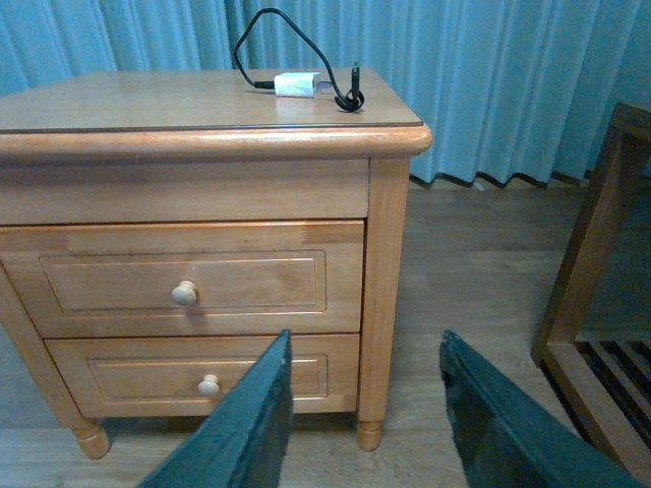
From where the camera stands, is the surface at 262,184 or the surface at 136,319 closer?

surface at 262,184

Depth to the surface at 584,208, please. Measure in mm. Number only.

594

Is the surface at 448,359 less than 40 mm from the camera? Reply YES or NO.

NO

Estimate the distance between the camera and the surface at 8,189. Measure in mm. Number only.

373

